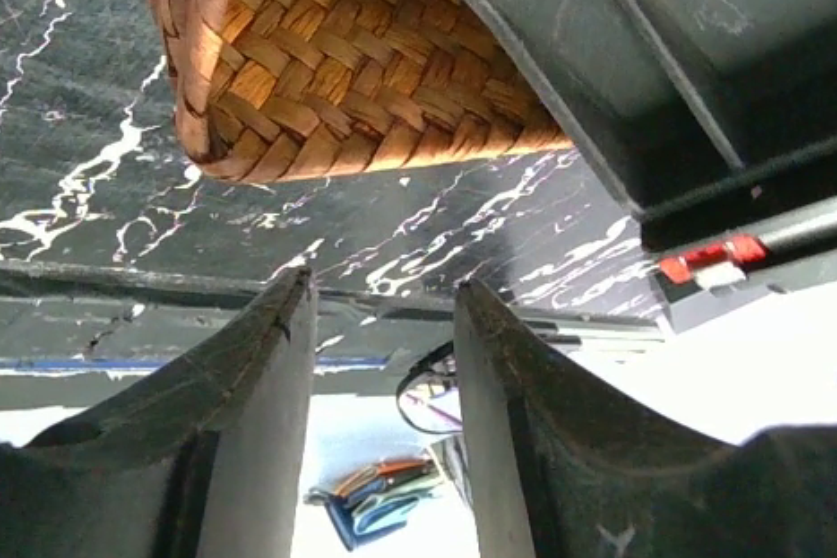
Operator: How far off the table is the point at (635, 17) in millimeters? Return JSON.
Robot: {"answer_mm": 82}
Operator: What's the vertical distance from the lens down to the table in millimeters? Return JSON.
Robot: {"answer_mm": 155}
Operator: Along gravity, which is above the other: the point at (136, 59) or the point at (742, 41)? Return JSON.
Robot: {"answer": "point at (742, 41)"}
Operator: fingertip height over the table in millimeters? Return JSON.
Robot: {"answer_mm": 104}
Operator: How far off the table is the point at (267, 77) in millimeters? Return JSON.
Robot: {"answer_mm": 59}
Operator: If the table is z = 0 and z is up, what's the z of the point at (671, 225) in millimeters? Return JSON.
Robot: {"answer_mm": 109}
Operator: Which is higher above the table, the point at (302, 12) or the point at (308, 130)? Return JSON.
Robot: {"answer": "point at (308, 130)"}
